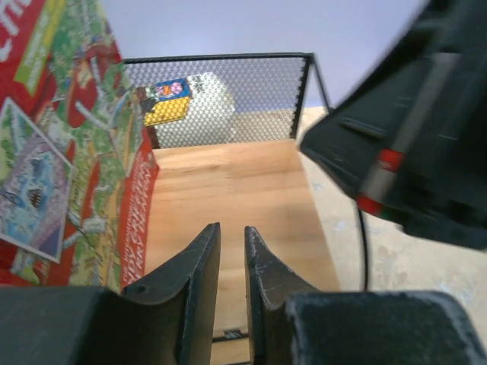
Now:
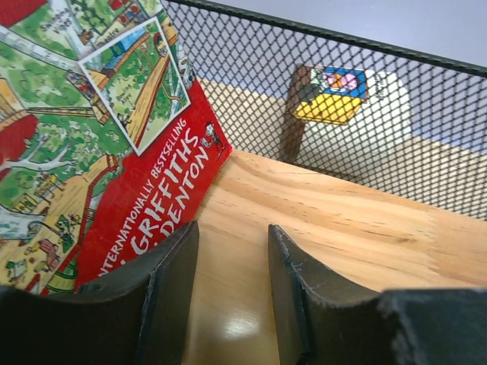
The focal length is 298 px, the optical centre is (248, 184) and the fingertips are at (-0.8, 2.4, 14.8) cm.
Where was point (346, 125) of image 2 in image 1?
[184, 118]
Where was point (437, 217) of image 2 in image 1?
[229, 149]
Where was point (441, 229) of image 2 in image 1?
[232, 154]
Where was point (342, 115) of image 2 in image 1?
[179, 112]
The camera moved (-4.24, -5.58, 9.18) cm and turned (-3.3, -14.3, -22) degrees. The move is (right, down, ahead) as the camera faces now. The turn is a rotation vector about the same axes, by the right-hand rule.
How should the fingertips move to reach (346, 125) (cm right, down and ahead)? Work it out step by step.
Match in image 1: (184, 118)
Lens distortion: small
Corrected for the turn = (184, 118) rotated by (3.3, 14.3, 22) degrees = (290, 96)
Shift in x = 290 - 346 = -56 px
Pixels from centre = 290 - 248 = 42 px
Depth = (focal length · move right - pixels from centre · move ahead) / shift = (298 · (-4.24) - 42 · 9.18) / (-56) = (-1263.52 - 385.56) / (-56) = -1649.08 / (-56) = 29.4 cm
Right of the camera ≈ 9.8 cm
Down from the camera ≈ -6.0 cm
Offset = (right, down, depth) - fingertips = (9.8, -6.0, 29.4) - (-0.8, 2.4, 14.8) = (10.6, -8.4, 14.6) cm
If I closed now, would that point be between the fingertips? no
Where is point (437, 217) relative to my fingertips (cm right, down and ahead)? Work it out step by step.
Match in image 1: (229, 149)
Lens distortion: small
Corrected for the turn = (229, 149) rotated by (3.3, 14.3, 22) degrees = (321, 141)
Shift in x = 321 - 437 = -116 px
Pixels from centre = 321 - 248 = 73 px
Depth = (focal length · move right - pixels from centre · move ahead) / shift = (298 · (-4.24) - 73 · 9.18) / (-116) = (-1263.52 - 670.14) / (-116) = -1933.66 / (-116) = 16.7 cm
Right of the camera ≈ 10.8 cm
Down from the camera ≈ 1.9 cm
Offset = (right, down, depth) - fingertips = (10.8, 1.9, 16.7) - (-0.8, 2.4, 14.8) = (11.6, -0.5, 1.9) cm
If I closed now, would that point be between the fingertips? no
